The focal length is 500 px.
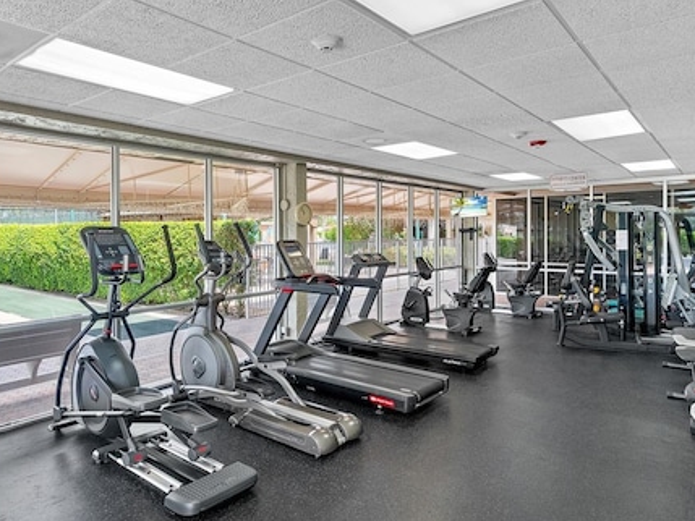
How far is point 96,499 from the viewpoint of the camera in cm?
279

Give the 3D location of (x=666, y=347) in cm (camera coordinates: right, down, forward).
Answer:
(386, 105, 662)

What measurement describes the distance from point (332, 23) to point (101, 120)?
267cm

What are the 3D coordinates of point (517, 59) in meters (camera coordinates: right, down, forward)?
(0.99, -1.19, 3.04)

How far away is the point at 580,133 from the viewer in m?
5.34

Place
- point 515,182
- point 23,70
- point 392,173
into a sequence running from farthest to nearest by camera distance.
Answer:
point 515,182
point 392,173
point 23,70

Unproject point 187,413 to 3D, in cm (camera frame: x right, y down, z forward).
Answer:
(-114, 107, 343)

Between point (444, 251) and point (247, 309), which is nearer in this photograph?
point (247, 309)

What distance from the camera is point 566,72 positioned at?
10.8 feet

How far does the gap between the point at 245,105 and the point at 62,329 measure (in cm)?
257

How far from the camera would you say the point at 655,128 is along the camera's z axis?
5.16 meters

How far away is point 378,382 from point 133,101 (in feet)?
10.3

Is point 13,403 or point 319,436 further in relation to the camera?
point 13,403

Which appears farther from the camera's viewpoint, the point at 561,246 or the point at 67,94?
the point at 561,246

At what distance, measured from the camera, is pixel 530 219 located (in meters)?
11.1

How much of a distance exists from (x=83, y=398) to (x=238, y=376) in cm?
121

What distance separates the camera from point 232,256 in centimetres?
434

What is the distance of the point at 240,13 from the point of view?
2.28 m

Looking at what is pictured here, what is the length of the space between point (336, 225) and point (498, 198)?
536 centimetres

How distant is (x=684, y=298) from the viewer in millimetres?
6042

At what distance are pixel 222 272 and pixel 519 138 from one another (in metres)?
3.43

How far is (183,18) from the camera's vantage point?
2.30 meters

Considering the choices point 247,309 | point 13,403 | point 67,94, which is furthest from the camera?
point 247,309
